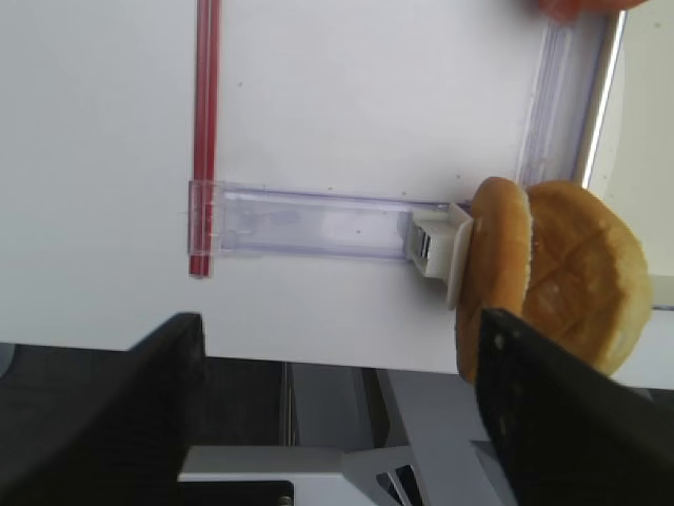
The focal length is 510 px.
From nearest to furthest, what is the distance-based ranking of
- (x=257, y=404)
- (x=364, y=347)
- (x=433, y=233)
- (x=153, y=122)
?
1. (x=433, y=233)
2. (x=153, y=122)
3. (x=364, y=347)
4. (x=257, y=404)

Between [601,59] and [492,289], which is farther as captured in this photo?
[601,59]

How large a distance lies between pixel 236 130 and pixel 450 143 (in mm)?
108

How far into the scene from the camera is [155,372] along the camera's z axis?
0.09 metres

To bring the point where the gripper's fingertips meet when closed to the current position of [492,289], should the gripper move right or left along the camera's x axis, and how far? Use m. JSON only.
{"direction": "right", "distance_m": 0.055}

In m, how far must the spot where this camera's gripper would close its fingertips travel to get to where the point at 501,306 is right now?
0.09

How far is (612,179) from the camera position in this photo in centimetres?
27.0

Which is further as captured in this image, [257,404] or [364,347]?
[257,404]

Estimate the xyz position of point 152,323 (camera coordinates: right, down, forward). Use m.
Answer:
(-0.102, 0.052, 0.283)

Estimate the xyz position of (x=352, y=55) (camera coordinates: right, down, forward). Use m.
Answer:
(0.007, -0.084, 0.250)

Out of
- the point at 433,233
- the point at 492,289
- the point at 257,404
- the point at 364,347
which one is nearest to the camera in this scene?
the point at 492,289

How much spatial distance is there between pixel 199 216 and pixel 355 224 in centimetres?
8.1

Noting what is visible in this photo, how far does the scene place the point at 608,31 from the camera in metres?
0.24

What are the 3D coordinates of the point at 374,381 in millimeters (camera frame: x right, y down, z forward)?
(46, 194, 658)

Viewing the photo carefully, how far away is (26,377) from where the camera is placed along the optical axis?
1154 mm

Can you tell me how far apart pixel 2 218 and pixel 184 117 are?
0.354 ft

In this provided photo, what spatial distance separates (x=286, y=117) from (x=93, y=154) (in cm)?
9.8

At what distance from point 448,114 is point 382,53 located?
0.04 m

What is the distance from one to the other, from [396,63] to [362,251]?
9.7 centimetres

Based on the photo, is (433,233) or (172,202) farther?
(172,202)

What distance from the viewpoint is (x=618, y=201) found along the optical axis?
273 mm

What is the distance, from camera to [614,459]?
65 mm

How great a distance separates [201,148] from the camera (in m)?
0.26

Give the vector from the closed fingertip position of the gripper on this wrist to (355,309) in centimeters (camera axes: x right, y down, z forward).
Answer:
(0.8, 1.7, 16.5)

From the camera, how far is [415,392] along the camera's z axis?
0.59m

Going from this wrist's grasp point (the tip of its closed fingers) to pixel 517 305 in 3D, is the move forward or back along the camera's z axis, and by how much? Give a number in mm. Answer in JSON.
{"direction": "forward", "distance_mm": 64}

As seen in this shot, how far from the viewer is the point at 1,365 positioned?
44.85 inches
